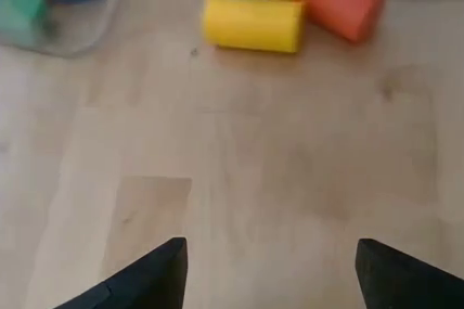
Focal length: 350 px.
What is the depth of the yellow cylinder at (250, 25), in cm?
22.1
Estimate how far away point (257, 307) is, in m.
0.188
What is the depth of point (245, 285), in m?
0.193
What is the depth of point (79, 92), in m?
0.256
